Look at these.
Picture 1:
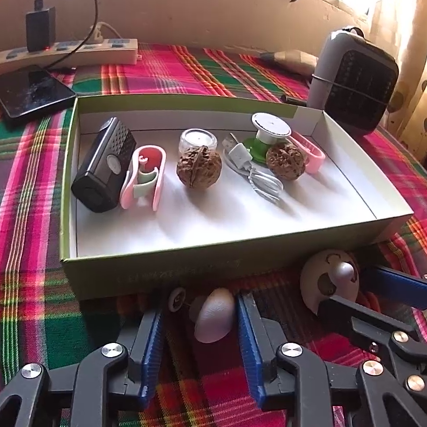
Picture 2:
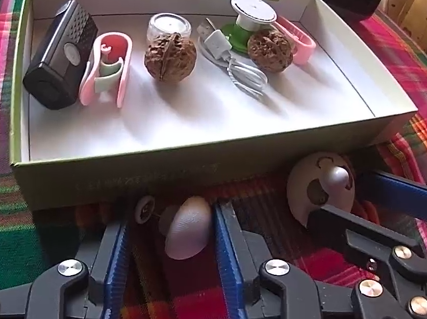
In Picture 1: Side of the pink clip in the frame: right.
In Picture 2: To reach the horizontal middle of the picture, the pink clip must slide left.
